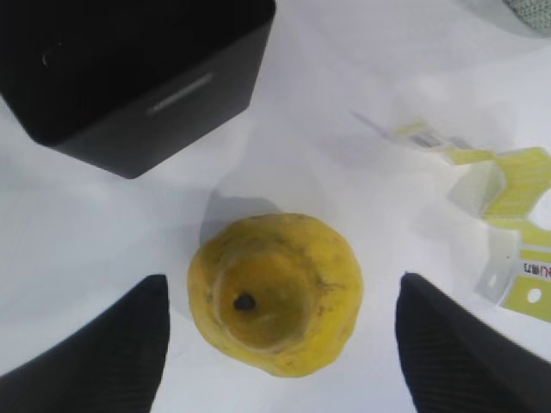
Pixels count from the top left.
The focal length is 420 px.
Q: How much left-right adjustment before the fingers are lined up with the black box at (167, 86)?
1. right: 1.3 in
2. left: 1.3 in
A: 2
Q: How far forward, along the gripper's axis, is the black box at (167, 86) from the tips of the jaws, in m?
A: 0.019 m
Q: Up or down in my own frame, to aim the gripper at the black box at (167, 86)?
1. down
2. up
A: 2
